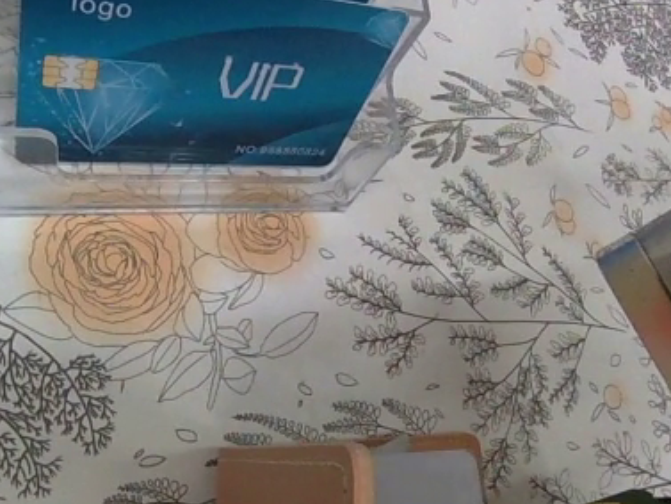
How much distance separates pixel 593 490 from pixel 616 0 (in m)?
0.213

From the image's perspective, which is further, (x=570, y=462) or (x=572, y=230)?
(x=572, y=230)

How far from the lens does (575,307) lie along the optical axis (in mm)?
244

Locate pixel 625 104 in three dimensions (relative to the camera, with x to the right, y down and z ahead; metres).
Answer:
(0.122, -0.061, 0.294)

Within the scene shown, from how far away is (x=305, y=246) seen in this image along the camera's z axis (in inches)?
7.89

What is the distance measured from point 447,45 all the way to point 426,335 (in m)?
0.108

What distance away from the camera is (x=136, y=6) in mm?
145

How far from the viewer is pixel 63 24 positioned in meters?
0.143

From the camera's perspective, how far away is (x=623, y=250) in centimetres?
12.9

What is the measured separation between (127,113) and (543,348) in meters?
0.150

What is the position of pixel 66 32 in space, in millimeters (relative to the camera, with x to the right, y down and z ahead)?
(-54, -44, 144)

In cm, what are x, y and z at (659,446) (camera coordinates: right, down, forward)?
(11.8, 7.0, 24.3)

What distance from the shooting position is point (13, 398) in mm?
153

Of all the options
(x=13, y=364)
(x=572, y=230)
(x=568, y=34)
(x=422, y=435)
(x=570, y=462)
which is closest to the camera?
(x=13, y=364)

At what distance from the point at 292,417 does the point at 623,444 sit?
12.7 centimetres

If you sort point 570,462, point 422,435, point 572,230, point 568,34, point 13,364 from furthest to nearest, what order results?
1. point 568,34
2. point 572,230
3. point 570,462
4. point 422,435
5. point 13,364

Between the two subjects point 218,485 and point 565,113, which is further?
point 565,113

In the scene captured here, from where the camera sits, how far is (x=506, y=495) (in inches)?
8.11

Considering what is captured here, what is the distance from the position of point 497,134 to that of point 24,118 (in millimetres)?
159

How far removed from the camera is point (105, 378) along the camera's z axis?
0.163 metres

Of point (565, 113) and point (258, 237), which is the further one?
point (565, 113)

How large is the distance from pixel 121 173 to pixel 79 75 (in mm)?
30

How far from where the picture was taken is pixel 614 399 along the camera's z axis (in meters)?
0.240
